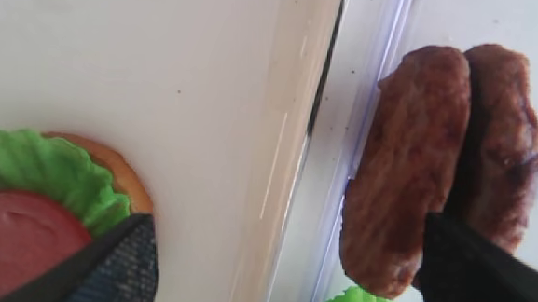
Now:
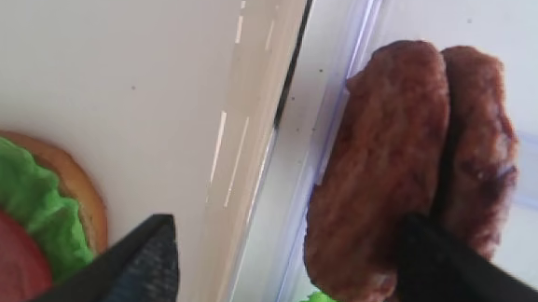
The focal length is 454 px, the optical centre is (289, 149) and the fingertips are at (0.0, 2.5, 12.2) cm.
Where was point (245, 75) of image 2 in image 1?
[282, 77]
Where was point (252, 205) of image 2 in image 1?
[289, 200]
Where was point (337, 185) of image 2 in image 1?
[369, 182]
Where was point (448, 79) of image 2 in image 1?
[472, 81]
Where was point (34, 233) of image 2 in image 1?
[89, 226]
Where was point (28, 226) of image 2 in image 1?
[84, 220]
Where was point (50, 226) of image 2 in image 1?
[104, 219]
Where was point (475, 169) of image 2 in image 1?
[501, 156]
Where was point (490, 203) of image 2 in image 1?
[517, 188]
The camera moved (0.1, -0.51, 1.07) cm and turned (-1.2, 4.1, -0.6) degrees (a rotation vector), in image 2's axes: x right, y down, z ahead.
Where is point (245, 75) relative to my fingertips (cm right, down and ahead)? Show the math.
Match in image 1: (282, 77)
Lens distortion: small
With the camera's turn undone = (282, 77) rotated by (1.2, -4.1, 0.6) degrees = (250, 67)
Parallax in y = 67 − 75 = -8 px, too small to triangulate
Estimated depth ≈ 19.5 cm
Right of the camera = (x − centre x) × depth ÷ focal length = (245 − 289) × 19.5 ÷ 454 = -1.9 cm
Down from the camera = (y − centre y) × depth ÷ focal length = (75 − 149) × 19.5 ÷ 454 = -3.2 cm
Offset = (right, down, depth) − fingertips = (-1.9, -3.2, 19.5) − (0.0, 2.5, 12.2) = (-1.9, -5.7, 7.3) cm
Would the fingertips close on that exact spot? no
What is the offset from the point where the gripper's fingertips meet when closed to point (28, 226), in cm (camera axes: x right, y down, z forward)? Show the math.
Match in image 1: (84, 220)
Lens distortion: small
With the camera's turn undone = (84, 220) rotated by (1.2, -4.1, 0.6) degrees = (44, 210)
Parallax in x = 44 − 28 = 16 px
Pixels from centre = 44 − 289 = -245 px
Depth = (focal length × move right − pixels from centre × move ahead) ÷ parallax = (454 × 0.1 − (-245) × 1.07) ÷ 16 = (45.4 − (-262.15)) ÷ 16 = 307.55 ÷ 16 = 19.2 cm
Right of the camera = (x − centre x) × depth ÷ focal length = (28 − 289) × 19.2 ÷ 454 = -11.0 cm
Down from the camera = (y − centre y) × depth ÷ focal length = (226 − 149) × 19.2 ÷ 454 = 3.3 cm
Offset = (right, down, depth) − fingertips = (-11.0, 3.3, 19.2) − (0.0, 2.5, 12.2) = (-11.0, 0.8, 7.0) cm
Would the fingertips close on that exact spot? no
